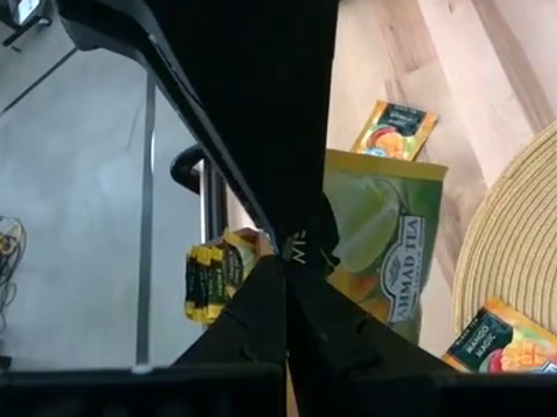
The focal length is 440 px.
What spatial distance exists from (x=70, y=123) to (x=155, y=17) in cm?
306.8

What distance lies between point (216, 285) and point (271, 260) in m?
0.303

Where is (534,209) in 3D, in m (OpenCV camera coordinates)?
(0.190, 0.001, 0.344)

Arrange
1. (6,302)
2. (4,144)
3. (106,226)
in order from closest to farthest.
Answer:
(106,226) → (6,302) → (4,144)

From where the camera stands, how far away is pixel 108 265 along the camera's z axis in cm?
205.1

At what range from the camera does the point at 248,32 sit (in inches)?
3.23

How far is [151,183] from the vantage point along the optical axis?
2.060 m

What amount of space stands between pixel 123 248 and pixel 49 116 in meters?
1.577

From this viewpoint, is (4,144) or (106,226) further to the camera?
(4,144)

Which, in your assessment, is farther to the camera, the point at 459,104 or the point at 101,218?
the point at 101,218

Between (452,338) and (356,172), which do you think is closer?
(356,172)

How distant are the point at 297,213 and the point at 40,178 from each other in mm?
3108

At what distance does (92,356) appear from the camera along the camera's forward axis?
190.0 cm

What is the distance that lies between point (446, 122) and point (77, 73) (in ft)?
10.287

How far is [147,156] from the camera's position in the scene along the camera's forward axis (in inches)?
84.70

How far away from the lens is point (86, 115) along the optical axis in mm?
2698

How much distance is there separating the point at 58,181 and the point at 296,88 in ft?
9.467

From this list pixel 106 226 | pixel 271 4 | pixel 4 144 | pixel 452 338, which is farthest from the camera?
pixel 4 144

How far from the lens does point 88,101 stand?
2.742m

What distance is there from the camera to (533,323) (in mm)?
317

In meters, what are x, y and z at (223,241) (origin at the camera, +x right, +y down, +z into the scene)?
(-0.053, 0.031, 0.419)

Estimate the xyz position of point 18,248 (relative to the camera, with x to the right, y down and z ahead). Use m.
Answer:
(-1.617, 0.246, 2.638)

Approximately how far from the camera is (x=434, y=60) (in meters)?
0.436
